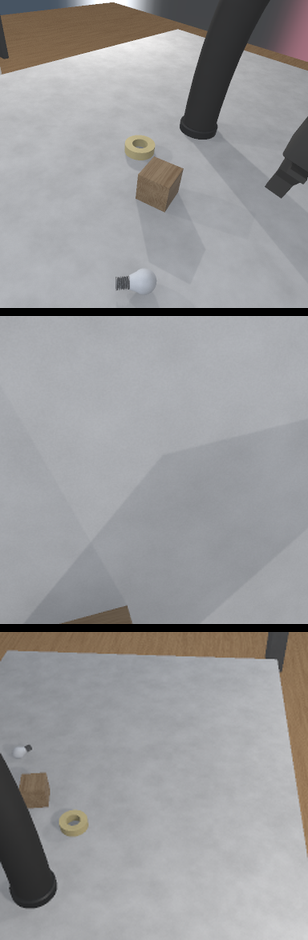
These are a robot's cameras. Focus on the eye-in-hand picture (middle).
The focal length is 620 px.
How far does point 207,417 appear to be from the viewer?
0.247 m

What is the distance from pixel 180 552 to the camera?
289 mm

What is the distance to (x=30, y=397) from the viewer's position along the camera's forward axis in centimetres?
22.7

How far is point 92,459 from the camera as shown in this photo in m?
0.248
